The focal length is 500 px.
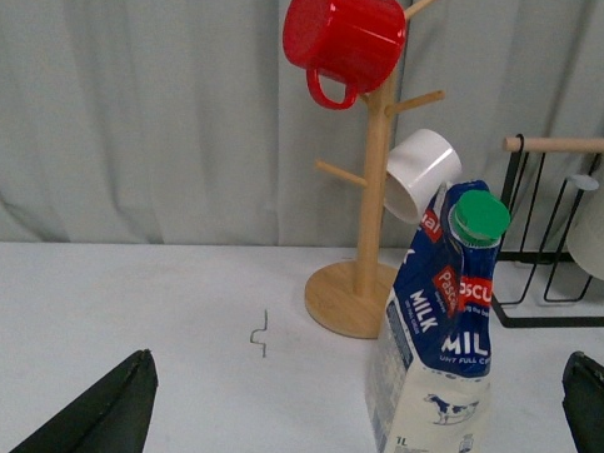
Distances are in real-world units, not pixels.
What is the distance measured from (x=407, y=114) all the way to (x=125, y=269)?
366mm

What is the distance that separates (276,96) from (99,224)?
10.83 inches

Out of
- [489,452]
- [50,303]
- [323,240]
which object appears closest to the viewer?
[489,452]

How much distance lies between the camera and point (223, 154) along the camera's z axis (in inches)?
21.79

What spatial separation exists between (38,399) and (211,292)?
0.201 meters

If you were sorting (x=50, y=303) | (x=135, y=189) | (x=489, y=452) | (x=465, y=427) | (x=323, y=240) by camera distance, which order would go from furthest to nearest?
(x=323, y=240) → (x=135, y=189) → (x=50, y=303) → (x=489, y=452) → (x=465, y=427)

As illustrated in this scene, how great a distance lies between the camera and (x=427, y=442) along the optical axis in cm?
34.6

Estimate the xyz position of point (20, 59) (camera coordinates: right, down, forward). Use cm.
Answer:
(-27.1, -16.1, 48.7)

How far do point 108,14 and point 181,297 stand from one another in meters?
0.291

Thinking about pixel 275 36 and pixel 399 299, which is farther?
pixel 275 36

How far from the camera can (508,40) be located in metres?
0.480

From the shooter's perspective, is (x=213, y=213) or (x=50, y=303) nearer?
(x=50, y=303)

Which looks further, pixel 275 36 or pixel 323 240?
pixel 323 240

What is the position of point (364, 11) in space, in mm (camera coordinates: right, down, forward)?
(45, -153, 362)

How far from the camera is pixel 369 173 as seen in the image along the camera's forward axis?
45.7 cm

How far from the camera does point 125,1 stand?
462 mm

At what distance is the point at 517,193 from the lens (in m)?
0.562

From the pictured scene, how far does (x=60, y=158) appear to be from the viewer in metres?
0.551

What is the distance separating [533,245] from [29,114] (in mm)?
590

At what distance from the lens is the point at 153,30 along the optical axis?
1.552ft

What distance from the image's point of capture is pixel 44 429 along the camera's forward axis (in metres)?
0.074

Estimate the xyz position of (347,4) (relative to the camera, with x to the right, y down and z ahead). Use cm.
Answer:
(3.1, -15.5, 35.4)
